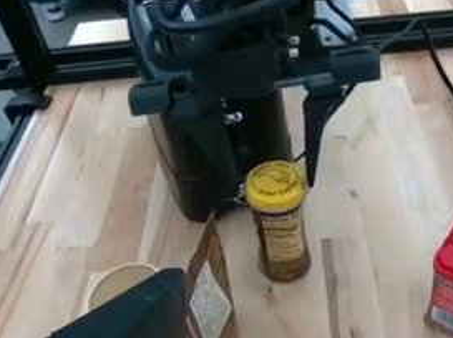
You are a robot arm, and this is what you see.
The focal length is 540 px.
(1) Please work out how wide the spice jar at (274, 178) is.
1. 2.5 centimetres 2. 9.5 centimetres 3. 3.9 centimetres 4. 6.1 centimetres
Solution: 3. 3.9 centimetres
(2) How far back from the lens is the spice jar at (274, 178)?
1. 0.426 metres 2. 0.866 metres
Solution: 1. 0.426 metres
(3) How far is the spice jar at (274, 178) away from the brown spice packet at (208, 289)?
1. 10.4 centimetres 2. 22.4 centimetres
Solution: 1. 10.4 centimetres
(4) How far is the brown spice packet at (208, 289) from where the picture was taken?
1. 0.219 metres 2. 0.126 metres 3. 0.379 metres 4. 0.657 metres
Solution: 3. 0.379 metres
